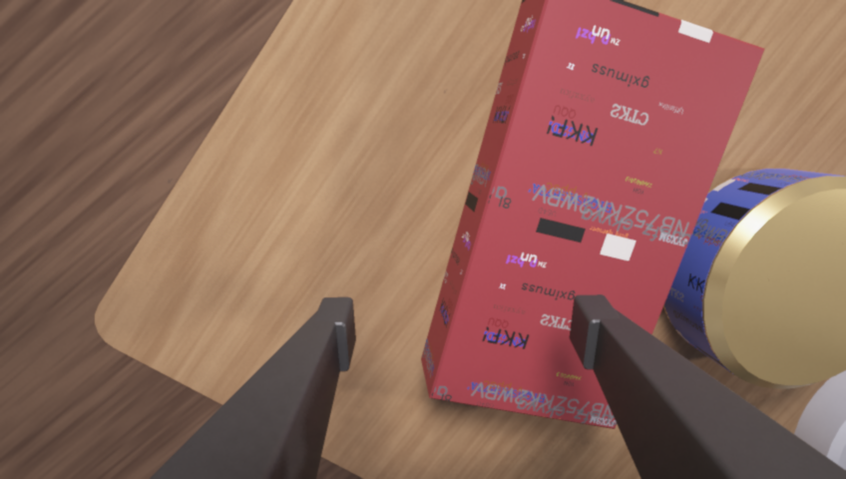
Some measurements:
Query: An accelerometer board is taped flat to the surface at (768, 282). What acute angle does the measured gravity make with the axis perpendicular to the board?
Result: Approximately 0 deg.
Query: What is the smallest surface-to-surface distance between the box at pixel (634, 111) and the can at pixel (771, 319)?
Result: Approximately 1.2 centimetres.
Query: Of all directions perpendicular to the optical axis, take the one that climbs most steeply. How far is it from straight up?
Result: Approximately 74 deg.
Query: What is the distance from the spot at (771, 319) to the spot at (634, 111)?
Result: Approximately 9.6 centimetres.
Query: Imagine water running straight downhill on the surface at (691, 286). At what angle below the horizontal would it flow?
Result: Approximately 90 deg.
